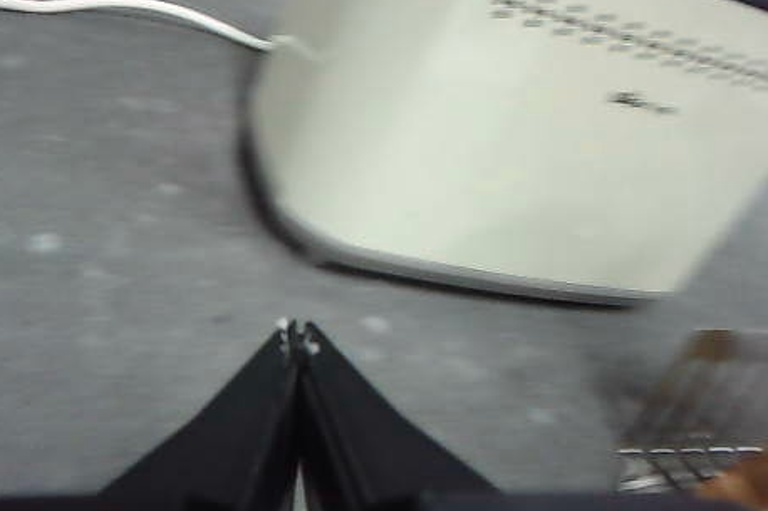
Which way should the toaster at (503, 111) slide to get farther from the centre of the photo, left or right? -> right
If you cut the photo in half but wanted to keep the toaster at (503, 111), which half would you throw away, left or right? -> left
